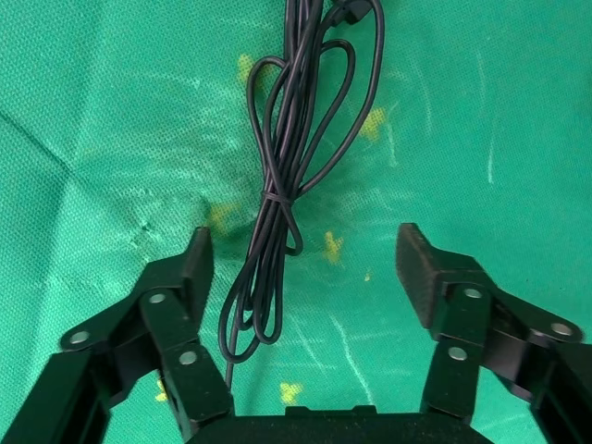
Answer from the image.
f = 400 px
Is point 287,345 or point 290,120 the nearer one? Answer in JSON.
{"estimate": "point 290,120"}
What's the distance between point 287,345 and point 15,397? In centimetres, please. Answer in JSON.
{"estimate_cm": 12.3}
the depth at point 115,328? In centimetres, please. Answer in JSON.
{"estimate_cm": 9.8}
